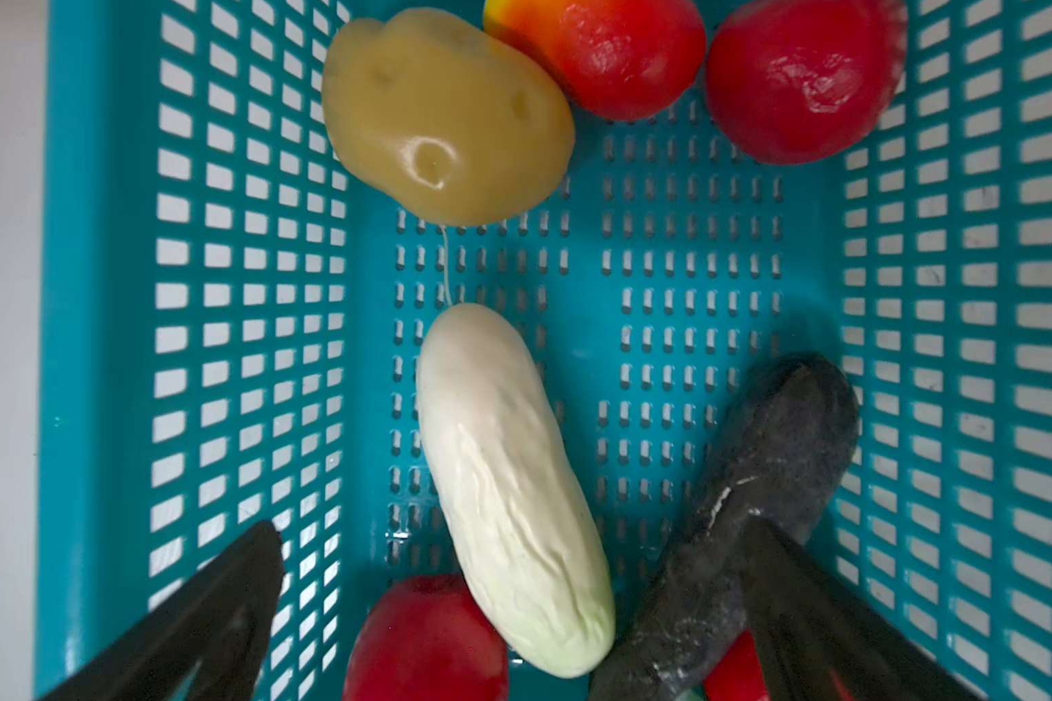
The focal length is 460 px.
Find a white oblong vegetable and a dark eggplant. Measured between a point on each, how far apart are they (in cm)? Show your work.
White oblong vegetable: at (528, 549), depth ≈ 15.2 cm
Dark eggplant: at (779, 461), depth ≈ 16.1 cm
Gap across the image ≈ 9.1 cm
Depth gap = 16.1 - 15.2 = 0.9 cm
Total distance = √(gap across the image² + depth gap²) = √(9.1² + 0.9²) = 9.1 cm
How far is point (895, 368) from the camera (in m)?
0.163
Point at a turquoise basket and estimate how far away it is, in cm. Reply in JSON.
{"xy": [943, 256], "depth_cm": 14.8}
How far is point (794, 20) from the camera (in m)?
0.146
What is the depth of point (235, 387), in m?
0.140
